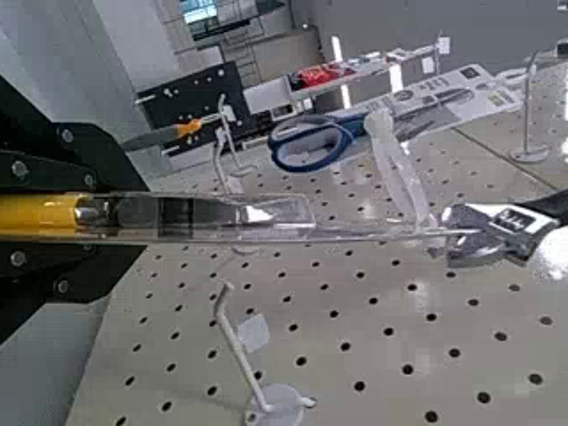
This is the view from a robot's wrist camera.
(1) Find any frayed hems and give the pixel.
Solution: The camera can't see the frayed hems from here.
